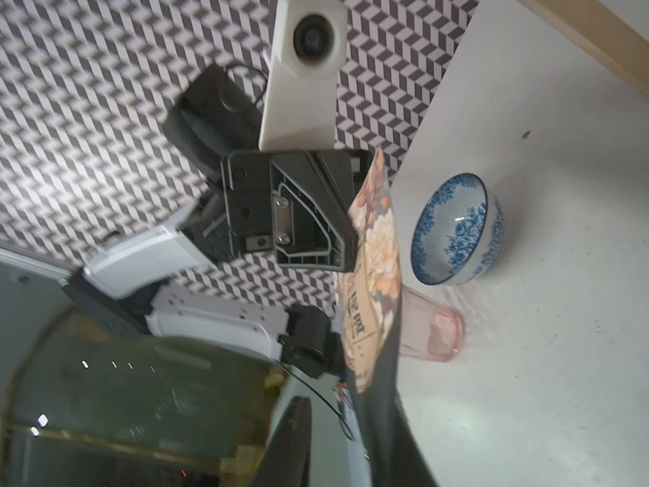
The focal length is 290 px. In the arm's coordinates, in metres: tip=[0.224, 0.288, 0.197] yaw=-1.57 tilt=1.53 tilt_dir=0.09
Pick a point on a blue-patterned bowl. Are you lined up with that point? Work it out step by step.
Blue-patterned bowl: pixel (456, 239)
Where the gripper would land if lowered vertically: below the image
Gap right in the image ≈ -0.014 m
Gap up in the image ≈ 0.236 m
Image right, in the arm's axes = (cos(yaw), sin(yaw)) = (cos(-1.57), sin(-1.57)) = (0.001, -1.000)
Image up, in the arm's axes = (-sin(yaw), cos(yaw)) = (1.000, 0.001)
Move = gap right × image right + gap up × image up = -0.014 × (0.001, -1.000) + 0.236 × (1.000, 0.001) = (0.236, 0.014) m
Target = tip + move = (0.224, 0.288) + (0.236, 0.014) = (0.460, 0.302) m
Length of the move = √(0.236² + 0.014²) = 0.236 m
Lined up (within 0.02 m)? 0.236 ≥ 0.02, so no
